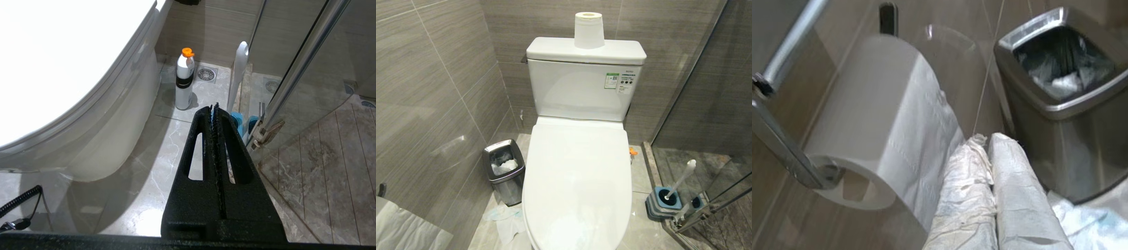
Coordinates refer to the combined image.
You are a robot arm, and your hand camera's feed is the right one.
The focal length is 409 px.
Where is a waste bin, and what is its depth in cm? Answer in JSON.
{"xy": [1067, 99], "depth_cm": 64.1}
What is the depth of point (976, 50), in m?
0.704
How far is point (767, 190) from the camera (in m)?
0.276
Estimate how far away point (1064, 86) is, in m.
0.842
